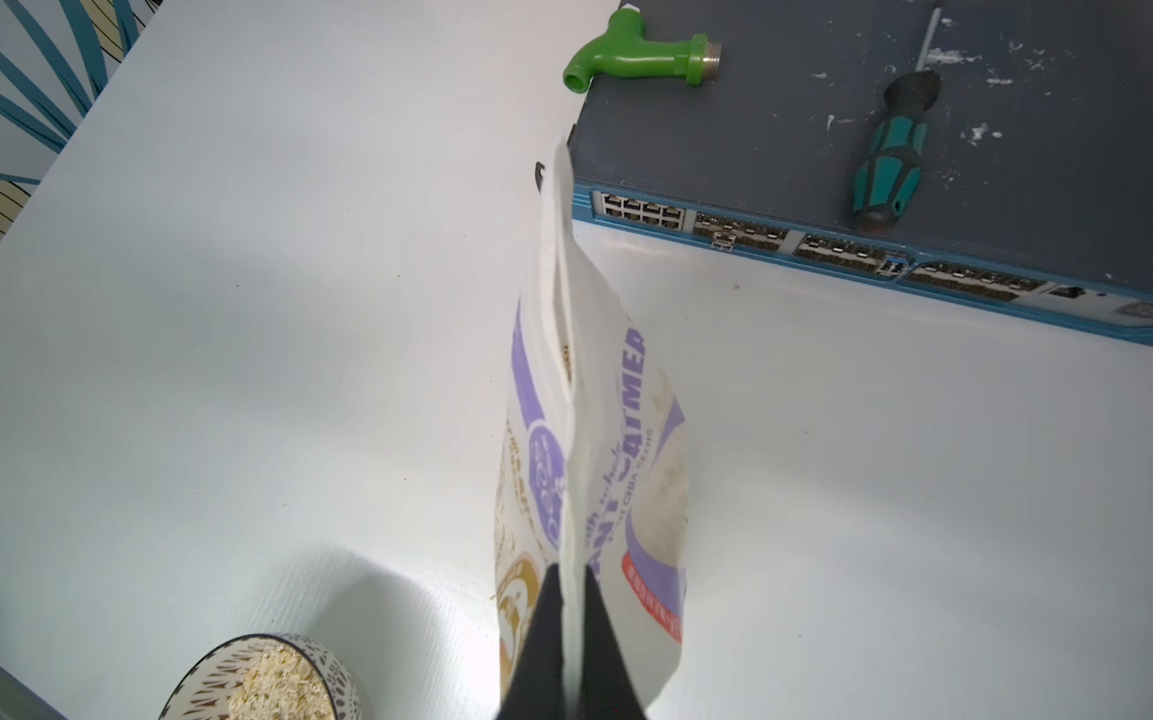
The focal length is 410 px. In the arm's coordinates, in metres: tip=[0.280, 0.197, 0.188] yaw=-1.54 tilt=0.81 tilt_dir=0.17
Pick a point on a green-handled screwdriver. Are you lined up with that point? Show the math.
Green-handled screwdriver: pixel (892, 168)
Where the gripper would land if lowered vertically: (608, 536)
Error right in the image: about 0.160 m
Error up in the image: about 0.176 m
Image right, in the arm's axes = (cos(yaw), sin(yaw)) = (cos(-1.54), sin(-1.54)) = (0.031, -1.000)
Image up, in the arm's axes = (-sin(yaw), cos(yaw)) = (1.000, 0.031)
Move = error right * image right + error up * image up = 0.160 * (0.031, -1.000) + 0.176 * (1.000, 0.031) = (0.181, -0.155) m
Target = tip + move = (0.280, 0.197) + (0.181, -0.155) = (0.461, 0.042) m
Length of the move = sqrt(0.181^2 + (-0.155)^2) = 0.238 m
Lined up (within 0.02 m)? 0.238 >= 0.02, so no
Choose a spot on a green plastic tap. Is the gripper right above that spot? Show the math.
Green plastic tap: pixel (642, 63)
Where the gripper would land if lowered vertically: (608, 536)
Error right in the image: about 0.036 m
Error up in the image: about 0.285 m
Image right, in the arm's axes = (cos(yaw), sin(yaw)) = (cos(-1.54), sin(-1.54)) = (0.031, -1.000)
Image up, in the arm's axes = (-sin(yaw), cos(yaw)) = (1.000, 0.031)
Move = error right * image right + error up * image up = 0.036 * (0.031, -1.000) + 0.285 * (1.000, 0.031) = (0.286, -0.027) m
Target = tip + move = (0.280, 0.197) + (0.286, -0.027) = (0.566, 0.170) m
Length of the move = sqrt(0.286^2 + (-0.027)^2) = 0.287 m
Lined up (within 0.02 m)? 0.287 >= 0.02, so no
